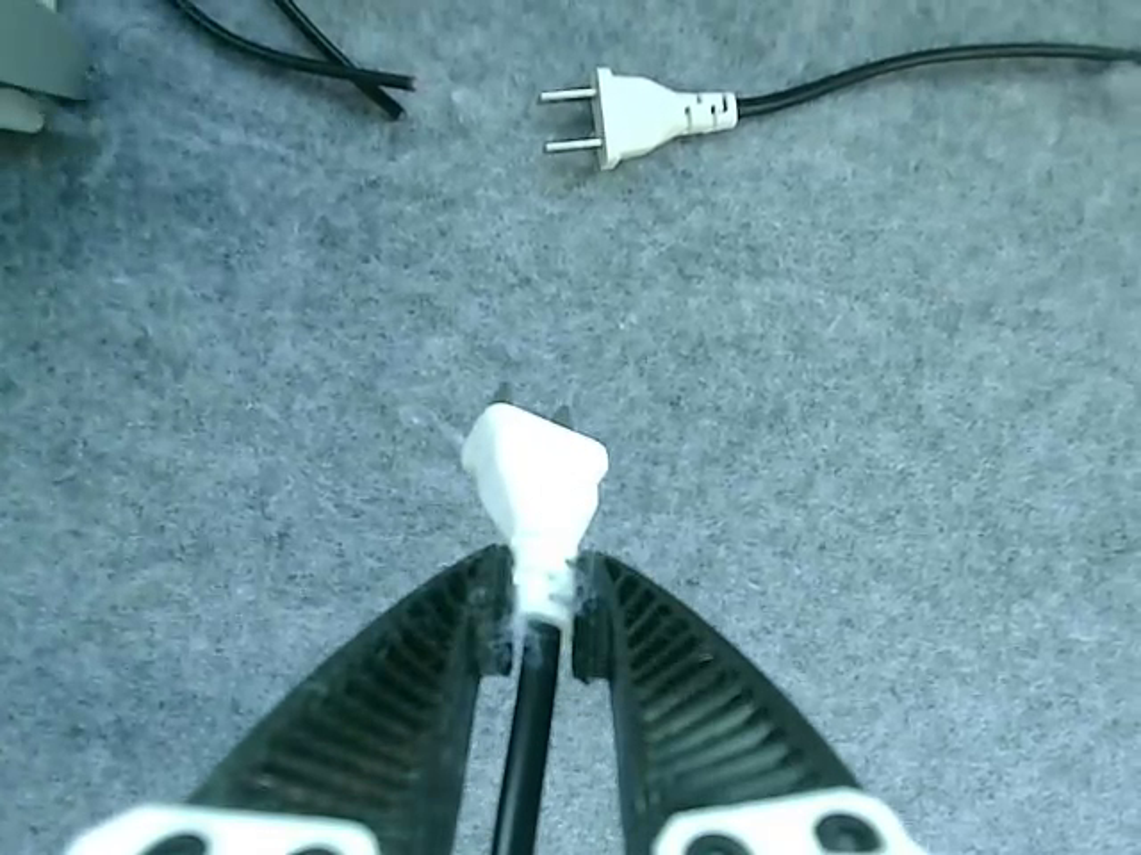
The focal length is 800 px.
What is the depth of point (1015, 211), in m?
0.229
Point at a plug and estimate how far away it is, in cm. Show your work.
Pixel: (639, 114)
Endpoints: (629, 159), (645, 78)
Span in the image = sqrt((645 - 629)**2 + (159 - 78)**2) = 83 px
Physical span ~ 2.0 cm
Depth = focal length * physical span / span in the image = 800 * 2.0 / 83 = 19.3 cm
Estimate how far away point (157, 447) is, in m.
0.214
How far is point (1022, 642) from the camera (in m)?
0.250
